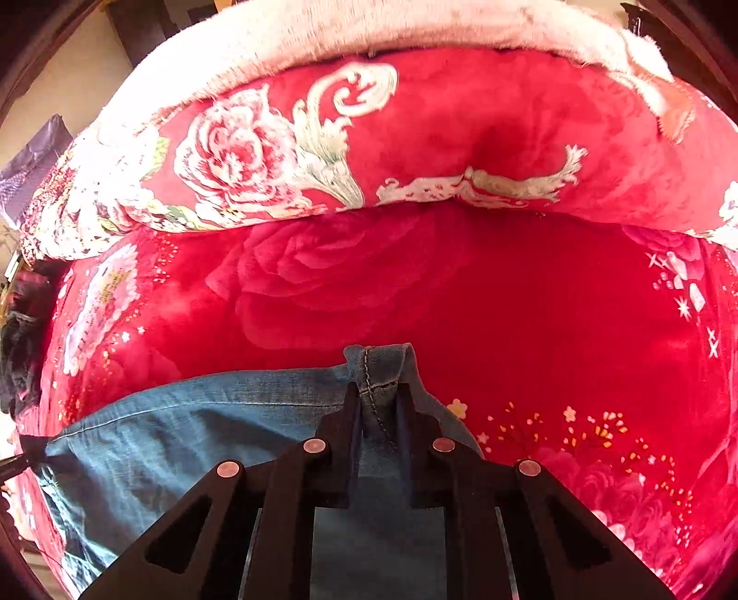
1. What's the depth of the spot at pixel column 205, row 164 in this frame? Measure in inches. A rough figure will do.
8 in from the camera.
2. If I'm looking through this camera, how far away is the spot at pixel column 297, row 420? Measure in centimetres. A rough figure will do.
Looks like 15 cm.
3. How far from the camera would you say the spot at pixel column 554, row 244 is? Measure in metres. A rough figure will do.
0.22 m.
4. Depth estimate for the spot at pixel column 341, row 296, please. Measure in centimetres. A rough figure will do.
22 cm or so.
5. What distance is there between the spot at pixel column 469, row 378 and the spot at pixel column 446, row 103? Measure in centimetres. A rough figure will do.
Around 18 cm, point to point.
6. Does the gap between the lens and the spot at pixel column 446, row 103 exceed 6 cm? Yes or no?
yes
